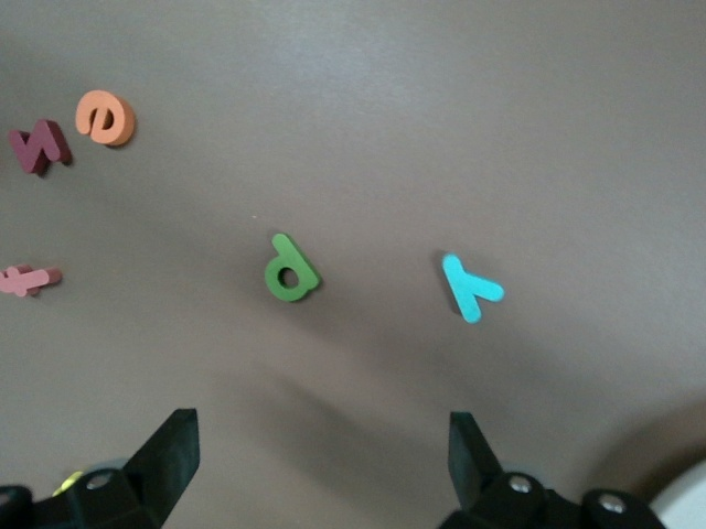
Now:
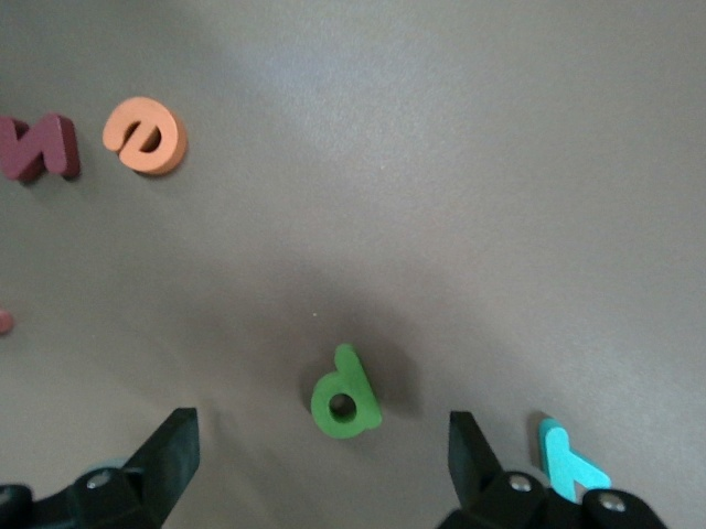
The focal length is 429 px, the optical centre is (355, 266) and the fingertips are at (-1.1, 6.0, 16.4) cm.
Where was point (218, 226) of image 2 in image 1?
[172, 170]
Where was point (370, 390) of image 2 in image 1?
[304, 261]
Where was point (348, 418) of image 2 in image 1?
[294, 284]
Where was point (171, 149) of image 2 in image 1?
[122, 122]
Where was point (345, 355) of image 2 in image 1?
[280, 240]
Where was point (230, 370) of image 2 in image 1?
[207, 271]
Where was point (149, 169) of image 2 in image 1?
[112, 140]
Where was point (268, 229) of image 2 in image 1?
[207, 163]
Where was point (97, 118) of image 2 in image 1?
[70, 114]
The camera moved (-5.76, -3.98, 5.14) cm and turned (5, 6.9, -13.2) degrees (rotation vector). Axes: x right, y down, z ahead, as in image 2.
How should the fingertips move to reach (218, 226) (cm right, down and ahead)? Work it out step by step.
Same point in image 1: (172, 170)
Lens distortion: small
Without the rotation = (172, 170) rotated by (-5, -6.9, 13.2) degrees = (137, 158)
Shift in x = 137 − 218 = -81 px
Pixels from centre = 137 − 355 = -218 px
Depth = (focal length × move right − pixels from centre × move ahead) / shift = (429 × (-5.76) − (-218) × 5.14) / (-81) = (-2471.04 − (-1120.52)) / (-81) = -1350.52 / (-81) = 16.7 cm
Right of the camera = (x − centre x) × depth / focal length = (218 − 355) × 16.7 / 429 = -5.3 cm
Down from the camera = (y − centre y) × depth / focal length = (226 − 266) × 16.7 / 429 = -1.6 cm
Offset = (right, down, depth) − fingertips = (-5.3, -1.6, 16.7) − (-1.1, 6.0, 16.4) = (-4.2, -7.6, 0.3) cm
Would the fingertips close on that exact spot? no
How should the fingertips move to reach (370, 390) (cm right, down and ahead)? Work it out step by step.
Same point in image 1: (304, 261)
Lens distortion: small
Without the rotation = (304, 261) rotated by (-5, -6.9, 13.2) degrees = (249, 281)
Shift in x = 249 − 370 = -121 px
Pixels from centre = 249 − 355 = -106 px
Depth = (focal length × move right − pixels from centre × move ahead) / shift = (429 × (-5.76) − (-106) × 5.14) / (-121) = (-2471.04 − (-544.84)) / (-121) = -1926.2 / (-121) = 15.9 cm
Right of the camera = (x − centre x) × depth / focal length = (370 − 355) × 15.9 / 429 = 0.6 cm
Down from the camera = (y − centre y) × depth / focal length = (390 − 266) × 15.9 / 429 = 4.6 cm
Offset = (right, down, depth) − fingertips = (0.6, 4.6, 15.9) − (-1.1, 6.0, 16.4) = (1.7, -1.4, -0.5) cm
Would the fingertips close on that exact spot? maybe
